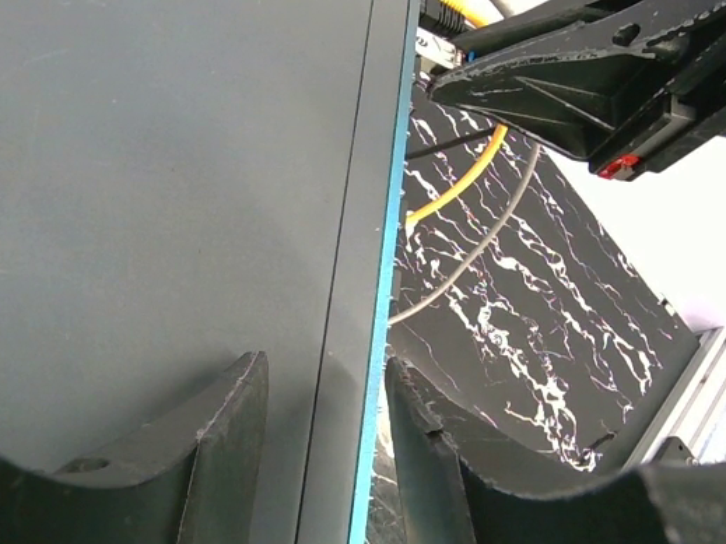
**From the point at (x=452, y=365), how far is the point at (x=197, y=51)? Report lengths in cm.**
45.1 centimetres

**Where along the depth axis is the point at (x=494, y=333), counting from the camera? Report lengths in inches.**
23.9 inches

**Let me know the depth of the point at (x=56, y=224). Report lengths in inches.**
5.7 inches

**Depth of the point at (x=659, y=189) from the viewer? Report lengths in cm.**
74.4 centimetres

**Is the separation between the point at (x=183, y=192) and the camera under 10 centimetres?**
no

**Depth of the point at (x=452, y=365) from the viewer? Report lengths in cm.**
56.9 centimetres

